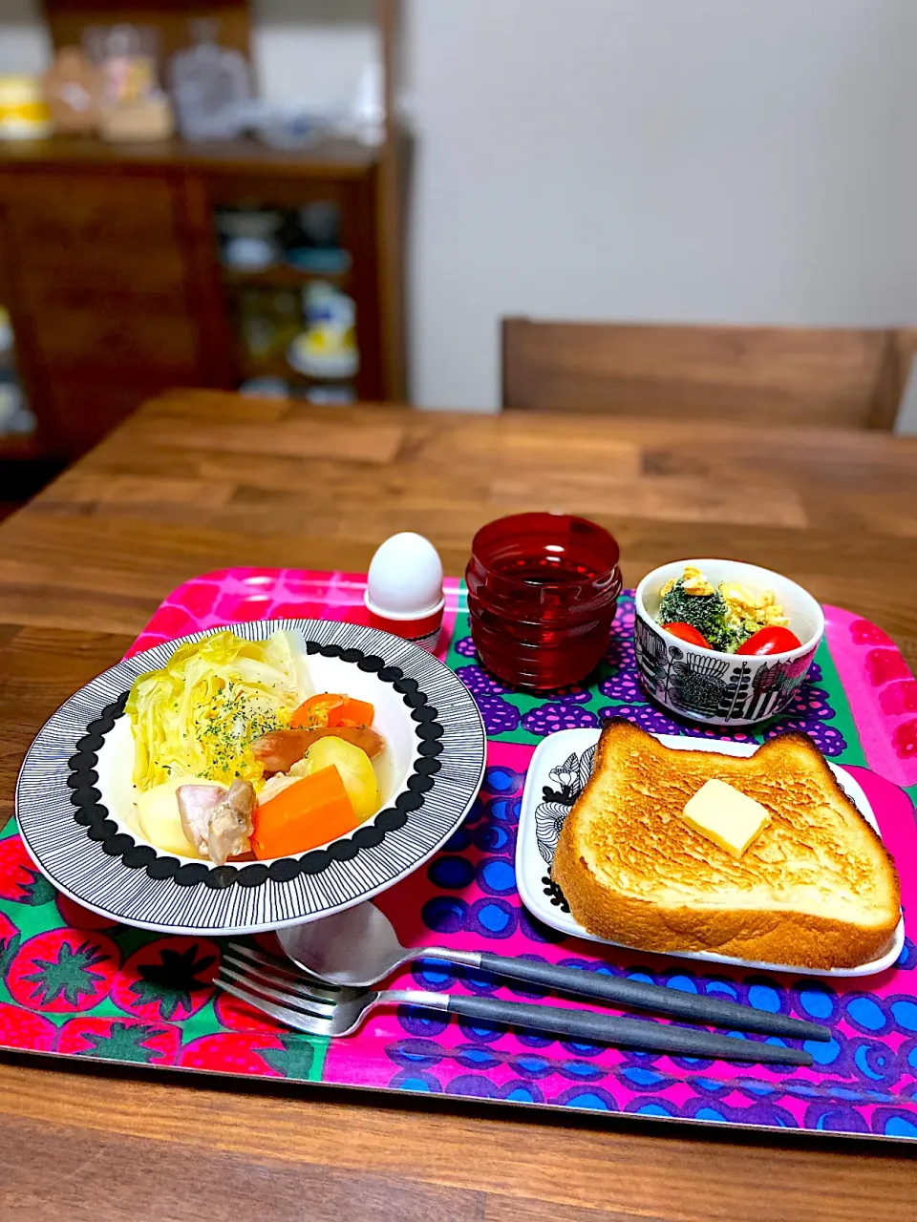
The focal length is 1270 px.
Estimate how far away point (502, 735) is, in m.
0.567
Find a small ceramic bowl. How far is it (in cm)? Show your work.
Pixel: (716, 670)
Edge pixels: (636, 653), (815, 650)
Apparent size = √((815 − 636)² + (653 − 650)²) = 179 px
Real size ≈ 7.9 cm
Distance from the camera = focal length × real size / apparent size = 1270 × 7.9 / 179 = 56.1 cm
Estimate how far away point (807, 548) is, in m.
0.735
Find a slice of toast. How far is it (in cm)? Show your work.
Pixel: (713, 890)
Edge pixels: (566, 821), (899, 897)
Apparent size = √((899 − 566)² + (897 − 821)²) = 342 px
Real size ≈ 12.6 cm
Distance from the camera = focal length × real size / apparent size = 1270 × 12.6 / 342 = 46.8 cm
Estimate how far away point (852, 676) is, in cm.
61.2
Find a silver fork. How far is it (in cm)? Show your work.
Pixel: (551, 1020)
Edge pixels: (219, 980), (811, 1059)
Apparent size = √((811 − 219)² + (1059 − 980)²) = 597 px
Real size ≈ 20.4 cm
Distance from the camera = focal length × real size / apparent size = 1270 × 20.4 / 597 = 43.4 cm
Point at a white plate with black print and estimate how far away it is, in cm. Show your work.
Pixel: (254, 891)
Edge pixels: (27, 843), (485, 741)
Apparent size = √((485 − 27)² + (843 − 741)²) = 469 px
Real size ≈ 17.4 cm
Distance from the camera = focal length × real size / apparent size = 1270 × 17.4 / 469 = 47.1 cm
